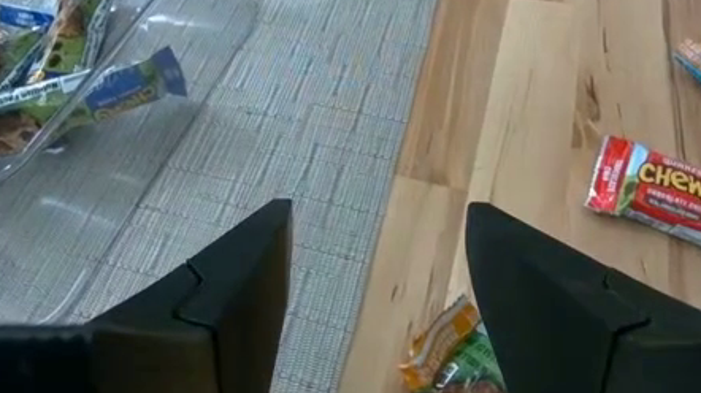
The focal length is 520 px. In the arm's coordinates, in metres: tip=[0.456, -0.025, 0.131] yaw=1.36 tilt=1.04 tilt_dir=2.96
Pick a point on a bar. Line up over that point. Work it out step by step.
Bar: at (459, 360)
Spot straight below the gripper: (383, 382)
Error right in the picture ≈ 0.029 m
Error up in the picture ≈ 0.004 m
Picture right, in the arm's axes = (cos(yaw), sin(yaw)) = (cos(1.36), sin(1.36)) = (0.209, 0.978)
Picture up, in the arm's axes = (-sin(yaw), cos(yaw)) = (-0.978, 0.209)
Move = error right × picture right + error up × picture up = 0.029 × (0.209, 0.978) + 0.004 × (-0.978, 0.209) = (0.002, 0.029) m
New position = tip + move = (0.456, -0.025) + (0.002, 0.029) = (0.458, 0.004) m
Distance to move = √(0.002² + 0.029²) = 0.029 m
Lined up before moving (within 0.02 m)? 0.029 ≥ 0.02, so no
